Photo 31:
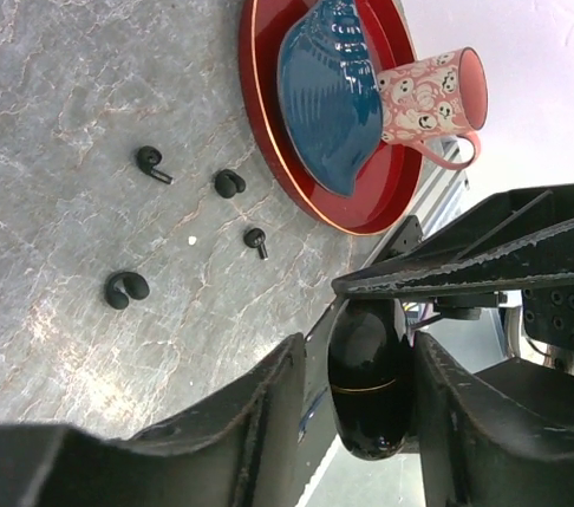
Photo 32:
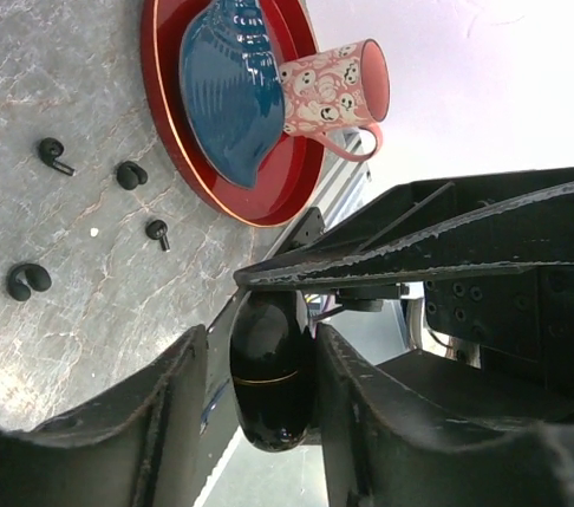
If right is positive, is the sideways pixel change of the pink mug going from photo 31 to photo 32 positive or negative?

negative

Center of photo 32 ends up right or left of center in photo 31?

right

